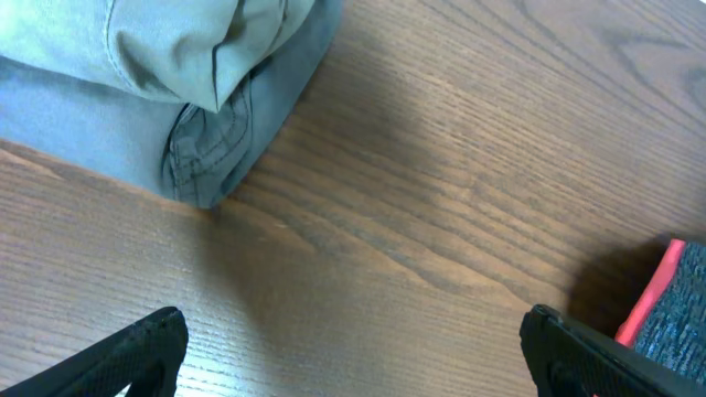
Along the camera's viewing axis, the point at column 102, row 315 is 173 mm out.
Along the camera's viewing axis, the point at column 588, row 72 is 300 mm out.
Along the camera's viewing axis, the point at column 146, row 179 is 159 mm out.
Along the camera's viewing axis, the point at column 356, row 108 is 232 mm out.
